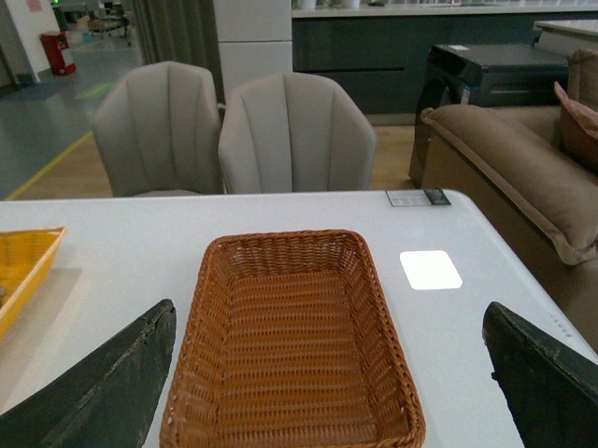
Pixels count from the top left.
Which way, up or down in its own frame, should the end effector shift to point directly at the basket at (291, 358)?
Down

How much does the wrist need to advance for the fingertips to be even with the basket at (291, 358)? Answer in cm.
24.4 cm

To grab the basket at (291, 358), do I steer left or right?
Left

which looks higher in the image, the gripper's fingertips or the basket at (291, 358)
The gripper's fingertips

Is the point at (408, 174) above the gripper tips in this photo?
Yes

